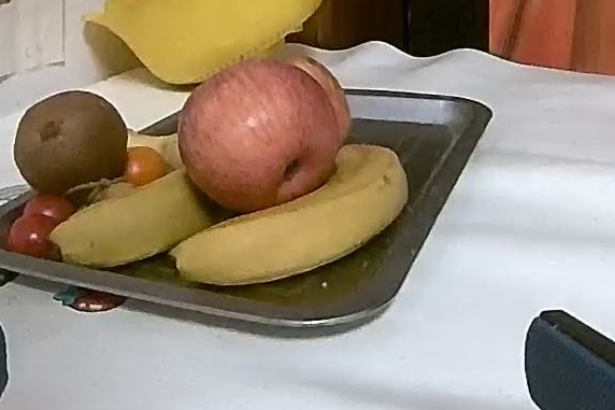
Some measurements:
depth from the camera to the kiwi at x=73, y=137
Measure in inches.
14.5
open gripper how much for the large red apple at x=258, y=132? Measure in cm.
6.8
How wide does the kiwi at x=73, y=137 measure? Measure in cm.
5.6
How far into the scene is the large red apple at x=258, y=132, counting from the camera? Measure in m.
0.328
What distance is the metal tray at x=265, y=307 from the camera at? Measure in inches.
11.4
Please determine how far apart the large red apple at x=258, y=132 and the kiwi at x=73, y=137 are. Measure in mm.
96
